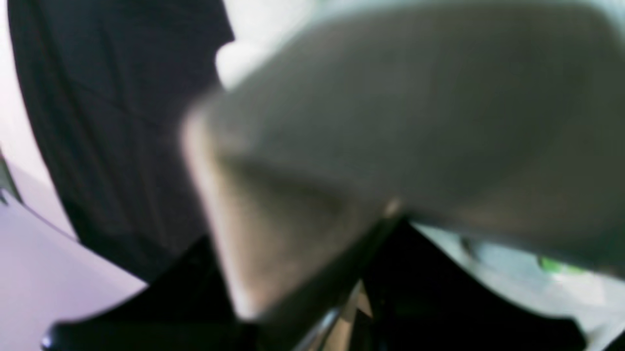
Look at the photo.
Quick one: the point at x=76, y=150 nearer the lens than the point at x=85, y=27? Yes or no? No
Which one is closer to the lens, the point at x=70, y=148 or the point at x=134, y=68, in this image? The point at x=134, y=68
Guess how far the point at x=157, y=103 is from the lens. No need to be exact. 19 centimeters
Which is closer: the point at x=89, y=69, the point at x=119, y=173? The point at x=89, y=69
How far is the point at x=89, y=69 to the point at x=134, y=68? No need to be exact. 6 centimeters
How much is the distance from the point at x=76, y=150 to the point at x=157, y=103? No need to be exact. 20 centimeters
